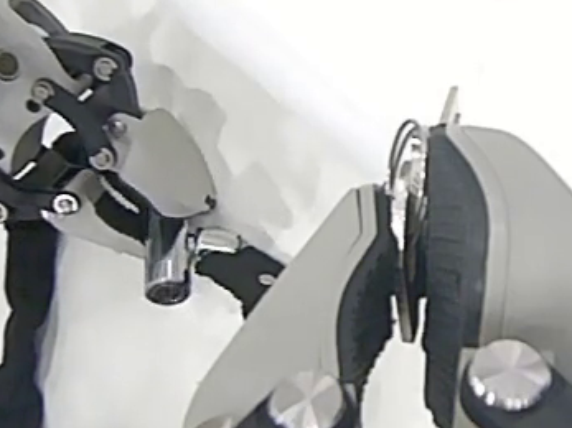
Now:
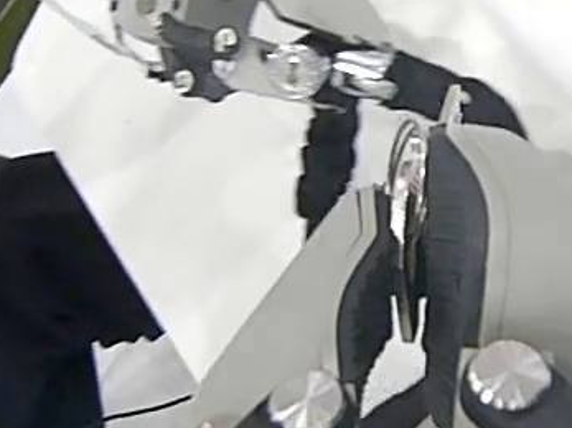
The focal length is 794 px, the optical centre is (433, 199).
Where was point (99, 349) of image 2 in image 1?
out of view
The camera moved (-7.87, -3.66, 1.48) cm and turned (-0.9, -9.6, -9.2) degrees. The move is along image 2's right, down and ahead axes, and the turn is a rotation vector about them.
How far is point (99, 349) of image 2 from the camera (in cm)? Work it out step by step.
Same point in image 1: out of view, so can't triangulate
Depth: about 77.4 cm
